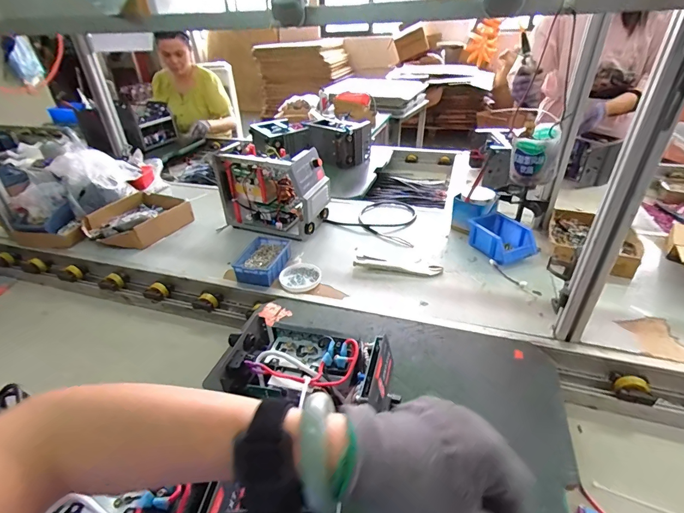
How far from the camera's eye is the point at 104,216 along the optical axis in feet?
3.98

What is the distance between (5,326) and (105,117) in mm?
703

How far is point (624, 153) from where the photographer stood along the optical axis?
20.61 inches

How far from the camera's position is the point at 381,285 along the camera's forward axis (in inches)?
34.32

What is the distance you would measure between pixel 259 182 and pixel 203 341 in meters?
0.44

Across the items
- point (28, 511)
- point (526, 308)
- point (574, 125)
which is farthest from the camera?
point (574, 125)

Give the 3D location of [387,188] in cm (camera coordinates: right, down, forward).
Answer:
(18.4, -27.7, 148.7)

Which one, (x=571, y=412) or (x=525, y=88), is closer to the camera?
(x=571, y=412)

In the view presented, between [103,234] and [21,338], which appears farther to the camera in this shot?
[103,234]

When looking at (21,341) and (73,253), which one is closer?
(21,341)

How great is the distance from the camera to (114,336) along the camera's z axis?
3.083 feet

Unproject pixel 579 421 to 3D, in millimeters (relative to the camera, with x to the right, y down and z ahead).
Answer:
(421, 293, 652)

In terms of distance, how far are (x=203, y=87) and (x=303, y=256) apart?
1.46 meters

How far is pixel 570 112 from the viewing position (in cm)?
89.1

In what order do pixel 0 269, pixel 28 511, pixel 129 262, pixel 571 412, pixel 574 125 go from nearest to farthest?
pixel 28 511 → pixel 571 412 → pixel 574 125 → pixel 129 262 → pixel 0 269

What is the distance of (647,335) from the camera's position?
706 mm

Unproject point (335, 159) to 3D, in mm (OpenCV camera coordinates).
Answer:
(-26, -403, 1528)

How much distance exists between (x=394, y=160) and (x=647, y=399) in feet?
4.33

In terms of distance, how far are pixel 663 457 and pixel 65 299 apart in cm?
136.1

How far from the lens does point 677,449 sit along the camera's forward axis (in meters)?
0.61

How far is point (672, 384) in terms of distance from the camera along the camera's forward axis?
2.116 feet

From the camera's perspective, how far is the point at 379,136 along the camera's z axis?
2.27 metres

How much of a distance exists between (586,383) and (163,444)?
72.2 centimetres
